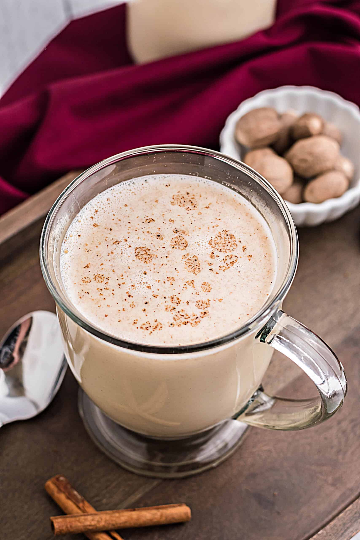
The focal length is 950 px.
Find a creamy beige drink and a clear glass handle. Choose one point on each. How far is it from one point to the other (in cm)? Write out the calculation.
Creamy beige drink: pixel (167, 300), depth ~ 35.7 cm
Clear glass handle: pixel (314, 370), depth ~ 34.6 cm
Gap across the image ~ 5.9 cm
Depth gap = 35.7 - 34.6 = 1.1 cm
Distance = sqrt(gap across the image**2 + depth gap**2) = sqrt(5.9**2 + 1.1**2) = 6.0 cm
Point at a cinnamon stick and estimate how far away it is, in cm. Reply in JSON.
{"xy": [120, 519], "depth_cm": 38.6}
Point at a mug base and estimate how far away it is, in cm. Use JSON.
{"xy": [160, 450], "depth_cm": 41.5}
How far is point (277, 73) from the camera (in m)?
0.548
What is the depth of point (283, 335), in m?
0.347
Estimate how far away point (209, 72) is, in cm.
55.5
